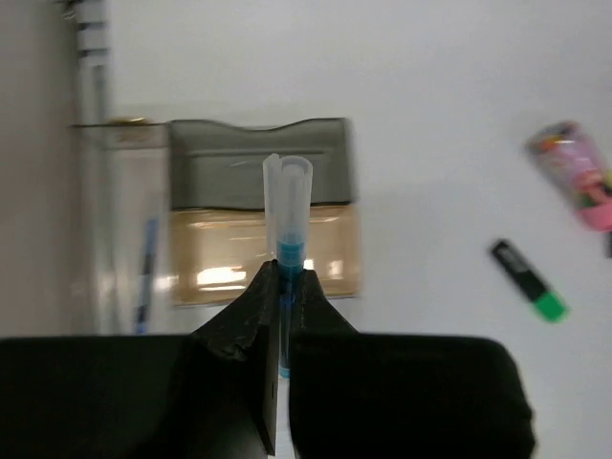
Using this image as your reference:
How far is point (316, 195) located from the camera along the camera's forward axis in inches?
15.47

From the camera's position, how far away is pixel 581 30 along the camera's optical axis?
442mm

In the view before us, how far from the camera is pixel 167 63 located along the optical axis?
1.264 feet

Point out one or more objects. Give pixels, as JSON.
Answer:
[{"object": "clear cap", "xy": [287, 206]}]

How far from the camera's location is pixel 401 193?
40.5 cm

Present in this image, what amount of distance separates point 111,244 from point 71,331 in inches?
3.62

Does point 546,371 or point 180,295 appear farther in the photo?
point 546,371

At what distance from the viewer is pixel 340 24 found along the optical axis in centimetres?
40.9

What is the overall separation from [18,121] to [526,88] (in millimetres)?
534

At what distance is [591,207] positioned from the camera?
0.404m

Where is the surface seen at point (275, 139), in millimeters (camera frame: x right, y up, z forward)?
(-30, 93, 375)

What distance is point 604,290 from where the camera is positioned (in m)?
0.426

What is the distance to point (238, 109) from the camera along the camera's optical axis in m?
0.391

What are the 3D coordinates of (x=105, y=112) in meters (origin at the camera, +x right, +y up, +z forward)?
(-0.204, 0.123, 0.378)

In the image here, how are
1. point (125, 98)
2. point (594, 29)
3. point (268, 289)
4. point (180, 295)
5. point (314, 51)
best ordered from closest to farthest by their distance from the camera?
point (268, 289), point (180, 295), point (125, 98), point (314, 51), point (594, 29)

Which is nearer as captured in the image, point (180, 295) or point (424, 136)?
point (180, 295)

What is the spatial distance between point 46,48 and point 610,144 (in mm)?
621

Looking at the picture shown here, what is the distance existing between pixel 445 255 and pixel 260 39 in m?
0.305
